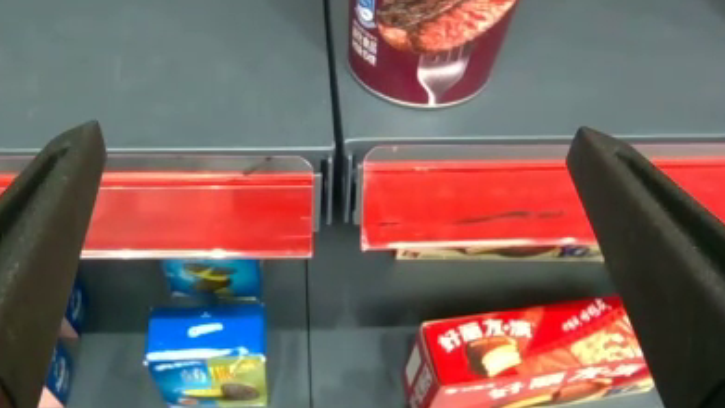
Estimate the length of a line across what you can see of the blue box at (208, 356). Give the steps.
Physical span ≈ 8.9 cm
Opposite edges: (145, 358), (264, 355)
Span in pixels = √((264 - 145)² + (358 - 355)²) = 119 px
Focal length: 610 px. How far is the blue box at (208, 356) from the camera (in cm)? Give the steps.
Depth = focal length × physical span / span in pixels = 610 × 8.9 / 119 = 45.6 cm
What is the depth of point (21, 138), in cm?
25.0
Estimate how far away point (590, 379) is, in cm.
49.2
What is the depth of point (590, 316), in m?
0.49
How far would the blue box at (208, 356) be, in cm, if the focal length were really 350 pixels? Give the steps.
Depth = focal length × physical span / span in pixels = 350 × 8.9 / 119 = 26.2 cm
